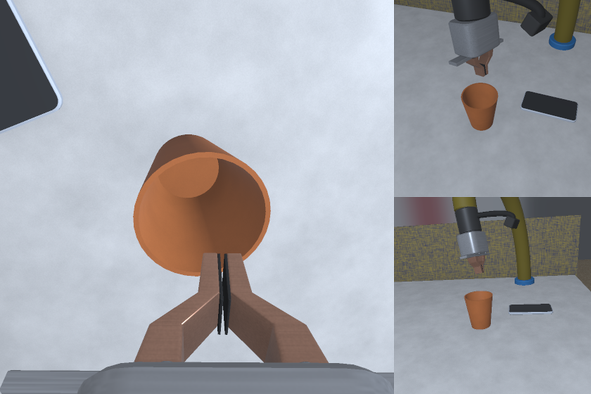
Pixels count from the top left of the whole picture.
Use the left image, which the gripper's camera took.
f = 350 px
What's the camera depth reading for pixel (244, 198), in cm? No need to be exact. It's 24 centimeters away.
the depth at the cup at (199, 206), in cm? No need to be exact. Somewhere near 28 centimeters.
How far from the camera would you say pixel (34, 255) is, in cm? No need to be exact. About 30 centimeters from the camera.
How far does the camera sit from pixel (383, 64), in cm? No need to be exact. 27 centimeters or so.
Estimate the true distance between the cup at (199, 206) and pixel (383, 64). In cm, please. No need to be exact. Looks like 18 centimeters.
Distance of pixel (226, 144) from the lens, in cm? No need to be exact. That's 28 centimeters.
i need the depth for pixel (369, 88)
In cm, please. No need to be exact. Around 28 centimeters.
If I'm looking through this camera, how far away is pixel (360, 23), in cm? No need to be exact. Estimated at 26 centimeters.
